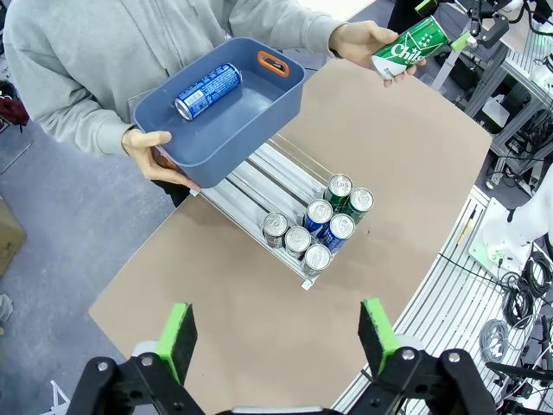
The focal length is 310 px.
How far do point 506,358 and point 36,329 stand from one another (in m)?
2.362

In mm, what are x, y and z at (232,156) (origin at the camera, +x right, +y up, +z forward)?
(-74, 87, 498)

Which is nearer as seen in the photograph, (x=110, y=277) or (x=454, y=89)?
(x=110, y=277)

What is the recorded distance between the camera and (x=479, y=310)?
0.805 meters

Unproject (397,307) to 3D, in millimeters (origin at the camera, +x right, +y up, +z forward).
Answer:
(290, -235, 687)

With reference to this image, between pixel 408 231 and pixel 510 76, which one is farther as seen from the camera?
pixel 510 76

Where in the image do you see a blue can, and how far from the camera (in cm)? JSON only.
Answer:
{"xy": [208, 92], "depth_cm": 54.8}

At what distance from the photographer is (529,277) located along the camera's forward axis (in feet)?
2.653

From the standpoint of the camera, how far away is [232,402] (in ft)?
2.002

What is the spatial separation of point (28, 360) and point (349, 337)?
6.524 ft

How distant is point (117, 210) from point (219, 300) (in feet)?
4.315

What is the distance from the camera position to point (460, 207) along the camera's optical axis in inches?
30.53

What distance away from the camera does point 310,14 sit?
0.517 m

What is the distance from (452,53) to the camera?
1.471 m

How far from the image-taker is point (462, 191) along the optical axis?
31.14 inches

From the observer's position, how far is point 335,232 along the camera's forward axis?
0.599 metres

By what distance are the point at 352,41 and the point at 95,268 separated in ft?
5.695
